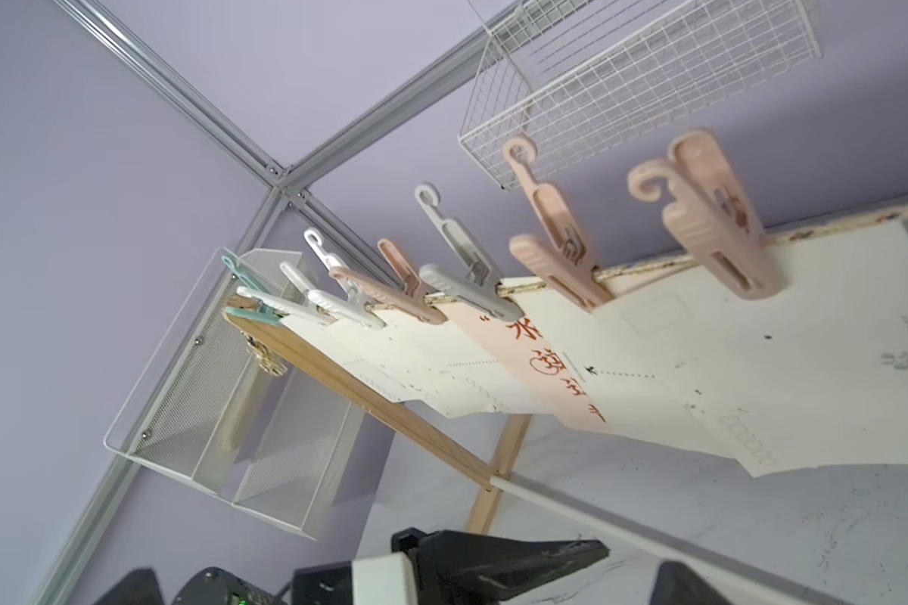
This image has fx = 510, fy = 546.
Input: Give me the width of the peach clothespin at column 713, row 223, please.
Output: roughly 2.4 centimeters
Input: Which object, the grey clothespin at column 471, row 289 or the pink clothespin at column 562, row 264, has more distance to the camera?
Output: I'd go with the grey clothespin.
